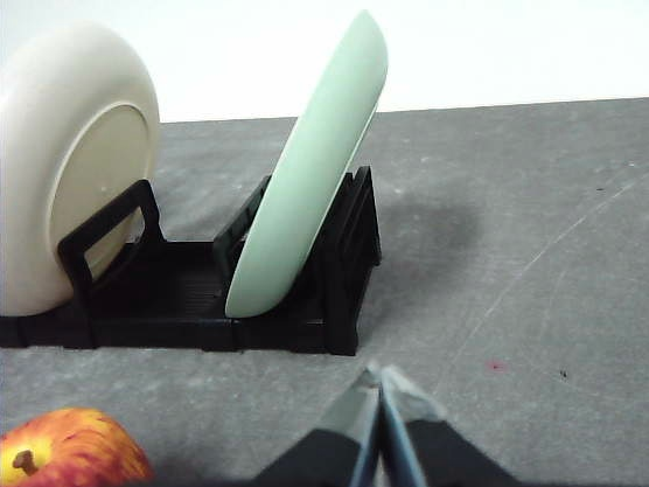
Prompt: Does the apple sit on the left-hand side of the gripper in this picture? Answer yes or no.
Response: Yes.

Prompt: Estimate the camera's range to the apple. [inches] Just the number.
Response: 7.7

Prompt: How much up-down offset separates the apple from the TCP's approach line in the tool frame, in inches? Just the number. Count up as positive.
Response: -2.3

